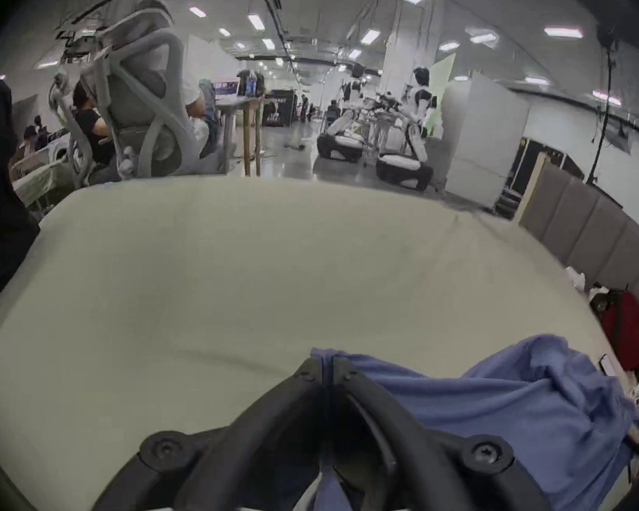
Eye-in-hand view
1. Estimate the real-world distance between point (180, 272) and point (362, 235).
0.316 m
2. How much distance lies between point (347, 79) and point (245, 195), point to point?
3.269 m or so.
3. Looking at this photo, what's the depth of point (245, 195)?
Around 0.506 m.
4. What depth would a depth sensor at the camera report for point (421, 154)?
It's about 2.442 m away.
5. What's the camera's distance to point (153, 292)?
Around 0.238 m.
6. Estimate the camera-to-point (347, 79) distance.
The camera is 2.617 m from point (347, 79).
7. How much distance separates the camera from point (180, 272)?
About 0.276 m.
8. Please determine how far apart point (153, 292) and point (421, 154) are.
Just about 2.969 m.
